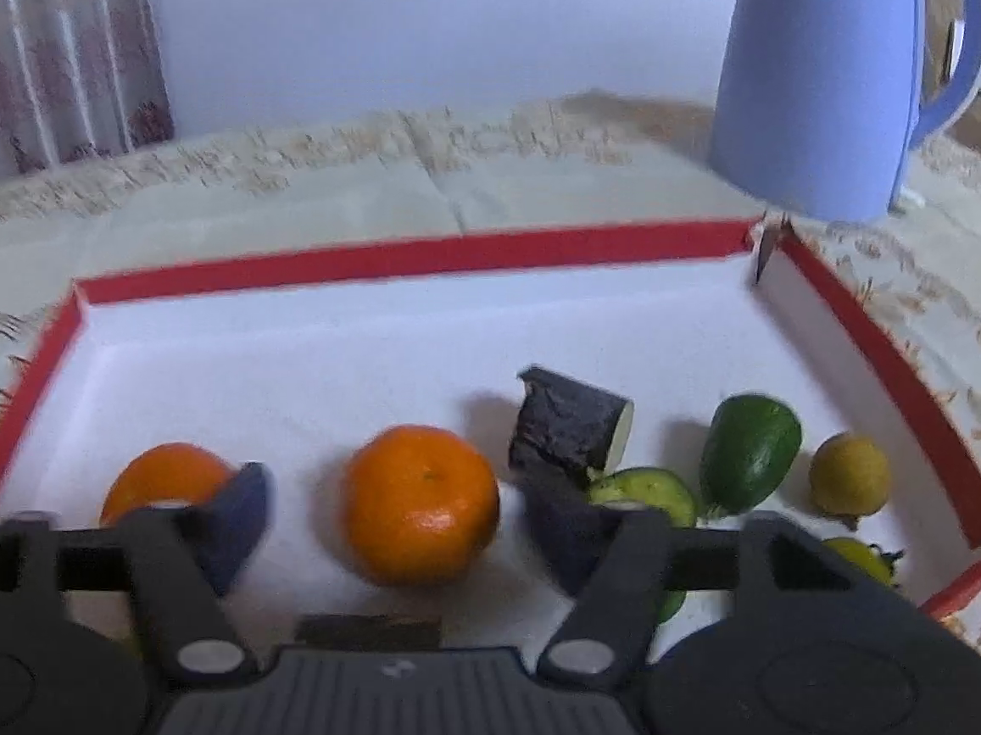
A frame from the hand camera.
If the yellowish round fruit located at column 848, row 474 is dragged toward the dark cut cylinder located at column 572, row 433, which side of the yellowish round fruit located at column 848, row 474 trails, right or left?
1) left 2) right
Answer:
2) right
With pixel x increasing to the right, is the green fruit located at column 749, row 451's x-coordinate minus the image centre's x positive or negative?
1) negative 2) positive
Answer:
2) positive
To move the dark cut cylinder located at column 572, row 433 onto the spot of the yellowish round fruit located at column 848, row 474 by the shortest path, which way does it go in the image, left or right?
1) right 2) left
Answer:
1) right
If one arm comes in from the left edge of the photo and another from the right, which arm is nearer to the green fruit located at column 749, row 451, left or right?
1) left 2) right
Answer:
2) right
